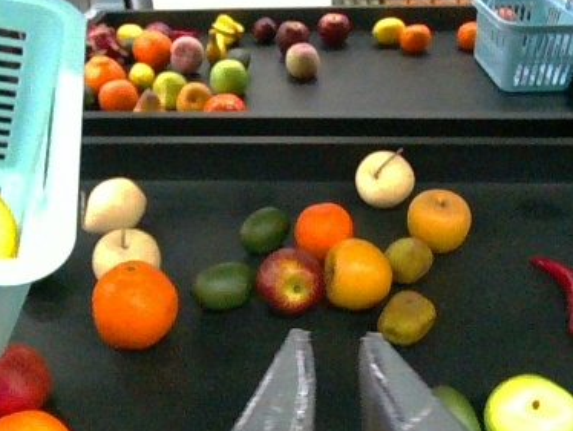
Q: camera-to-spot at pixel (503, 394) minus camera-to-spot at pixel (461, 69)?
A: Approximately -96 centimetres.
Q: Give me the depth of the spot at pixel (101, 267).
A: Approximately 76 centimetres.
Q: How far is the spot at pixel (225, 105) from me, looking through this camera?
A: Approximately 125 centimetres.
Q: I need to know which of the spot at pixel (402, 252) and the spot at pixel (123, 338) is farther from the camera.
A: The spot at pixel (402, 252).
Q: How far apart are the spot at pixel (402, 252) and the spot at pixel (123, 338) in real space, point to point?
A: Approximately 36 centimetres.
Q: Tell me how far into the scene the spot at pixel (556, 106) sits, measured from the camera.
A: Approximately 134 centimetres.
